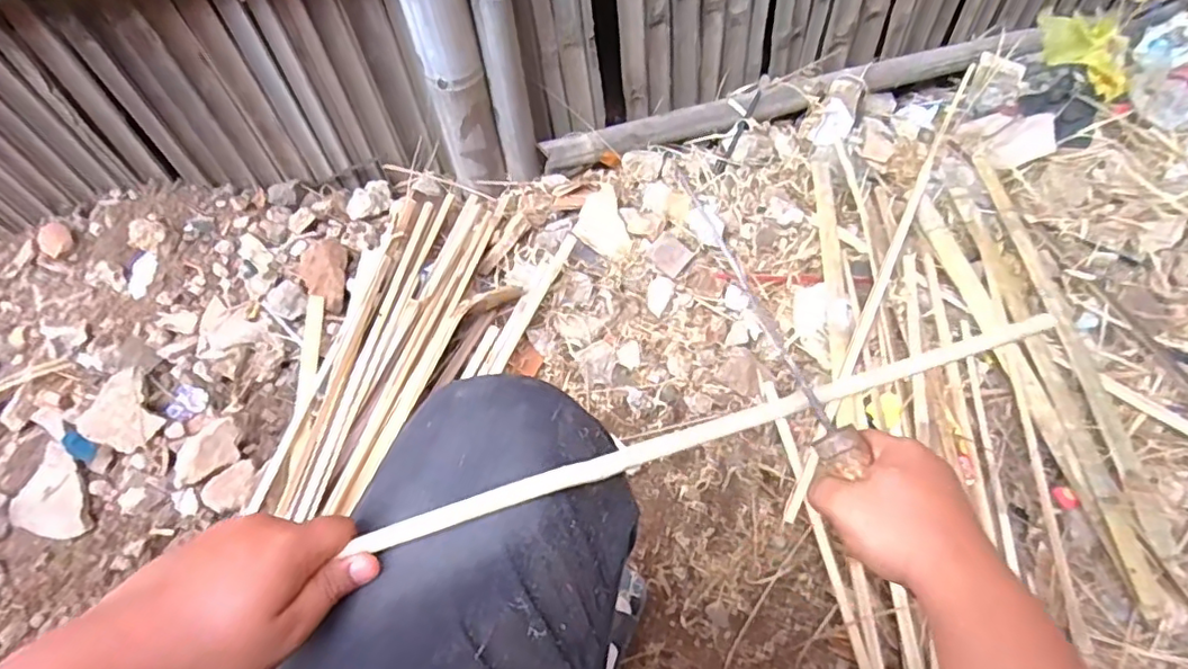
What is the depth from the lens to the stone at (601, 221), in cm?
91.7
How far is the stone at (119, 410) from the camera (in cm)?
80.4
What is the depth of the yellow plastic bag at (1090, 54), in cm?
105.5
